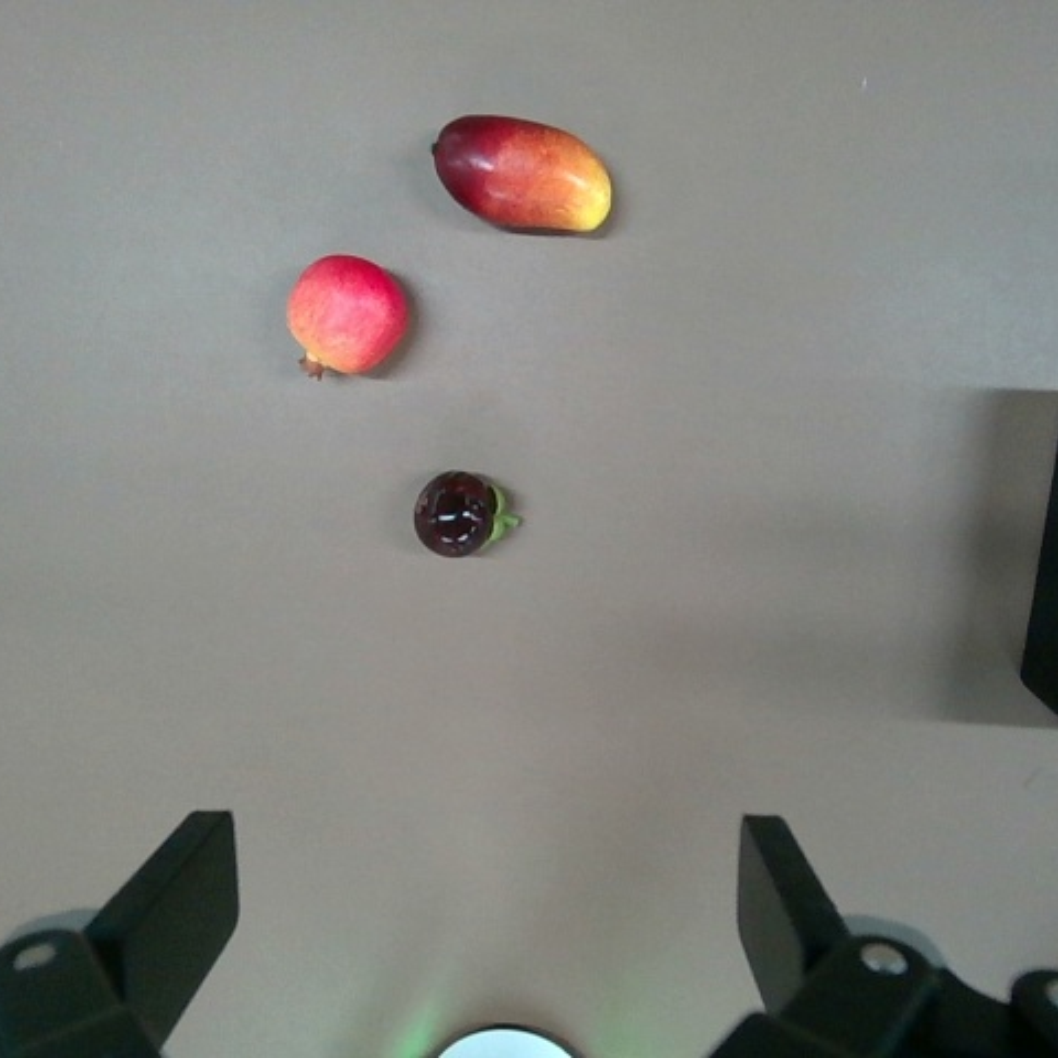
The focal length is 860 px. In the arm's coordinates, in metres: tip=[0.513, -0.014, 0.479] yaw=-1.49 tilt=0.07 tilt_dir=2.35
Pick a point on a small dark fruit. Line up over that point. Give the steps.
Small dark fruit: pixel (461, 516)
Where the gripper would land: (564, 532)
Offset right in the picture ≈ -0.069 m
Offset up in the picture ≈ 0.019 m
Picture right, in the arm's axes = (cos(yaw), sin(yaw)) = (cos(-1.49), sin(-1.49)) = (0.081, -0.997)
Picture up, in the arm's axes = (-sin(yaw), cos(yaw)) = (0.997, 0.081)
Move = offset right · picture right + offset up · picture up = -0.069 · (0.081, -0.997) + 0.019 · (0.997, 0.081) = (0.013, 0.070) m
New position = tip + move = (0.513, -0.014) + (0.013, 0.070) = (0.526, 0.056) m
Length of the move = √(0.013² + 0.070²) = 0.071 m
Lined up before moving (within 0.02 m)? 0.071 ≥ 0.02, so no
